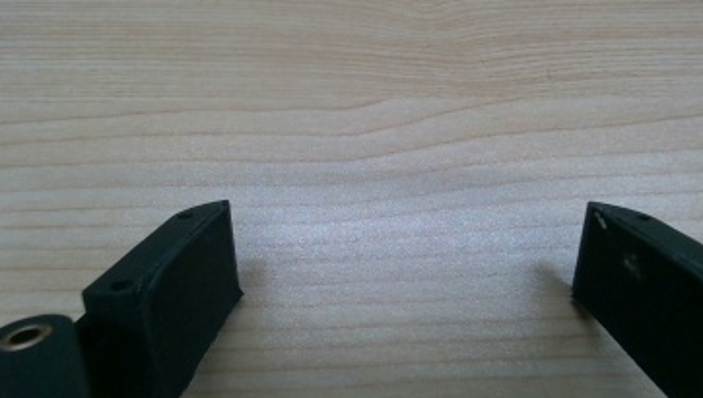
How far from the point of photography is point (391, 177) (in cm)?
11.8

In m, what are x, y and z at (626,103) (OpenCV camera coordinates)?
(0.085, -0.029, 0.127)

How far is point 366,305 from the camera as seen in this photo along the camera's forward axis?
102mm

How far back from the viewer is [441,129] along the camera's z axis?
125 mm

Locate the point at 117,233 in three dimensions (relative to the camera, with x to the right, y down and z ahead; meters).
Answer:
(-0.062, 0.009, 0.113)

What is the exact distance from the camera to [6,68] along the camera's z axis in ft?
0.47

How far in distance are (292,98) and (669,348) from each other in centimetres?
11.1

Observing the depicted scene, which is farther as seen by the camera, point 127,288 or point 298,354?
point 298,354

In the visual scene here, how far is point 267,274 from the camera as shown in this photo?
10.7cm

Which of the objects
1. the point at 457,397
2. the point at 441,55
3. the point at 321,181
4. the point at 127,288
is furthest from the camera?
the point at 441,55

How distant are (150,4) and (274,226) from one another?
10.3 cm

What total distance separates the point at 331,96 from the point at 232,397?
0.09 meters

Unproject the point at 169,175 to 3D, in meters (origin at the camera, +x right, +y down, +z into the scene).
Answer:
(-0.051, -0.007, 0.121)

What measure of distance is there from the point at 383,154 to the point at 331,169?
16 millimetres

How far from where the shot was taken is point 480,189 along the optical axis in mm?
115

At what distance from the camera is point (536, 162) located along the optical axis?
11.9 cm

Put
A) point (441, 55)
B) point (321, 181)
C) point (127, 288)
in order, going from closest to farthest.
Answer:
point (127, 288)
point (321, 181)
point (441, 55)

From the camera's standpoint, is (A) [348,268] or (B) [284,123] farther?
(B) [284,123]

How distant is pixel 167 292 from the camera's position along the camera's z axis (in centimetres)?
6.6

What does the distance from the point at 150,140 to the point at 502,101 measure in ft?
0.35

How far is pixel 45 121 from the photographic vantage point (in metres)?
0.13

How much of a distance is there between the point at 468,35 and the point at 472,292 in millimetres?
89

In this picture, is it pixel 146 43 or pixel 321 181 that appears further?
pixel 146 43
